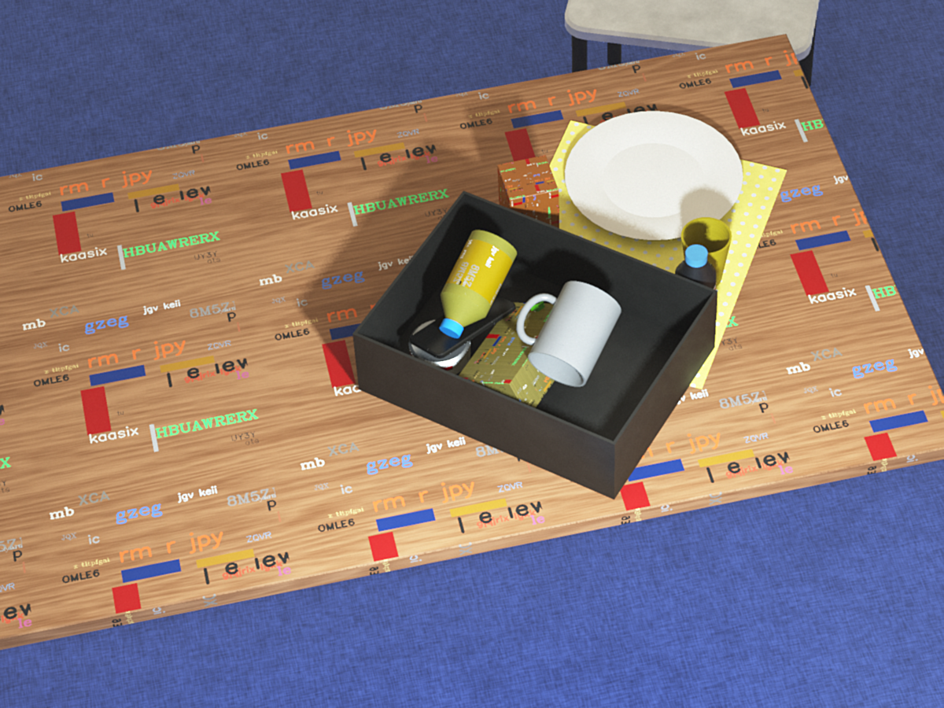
Operator: If I'm looking through this camera, how far away is the mug at (570, 332)? Report lengths in metres. Roughly is fine. Digits only.
Robot: 3.5
Operator: Report the point-to-point distance between the bottle at (475, 281) and pixel (643, 415). Report lengths in metres. Roughly is fine. Digits only.
Robot: 0.3
Operator: What distance separates the bottle at (475, 281) from the camera? Report lengths in metres. Roughly is fine. Digits only.
Robot: 3.5
Operator: I want to know how far the mug at (570, 332) is from the plate at (652, 174). Report lengths in metres. Roughly is fine. Digits only.
Robot: 0.5
Operator: Need to know the nearer one: pixel (632, 442) or pixel (923, 276).
Robot: pixel (632, 442)
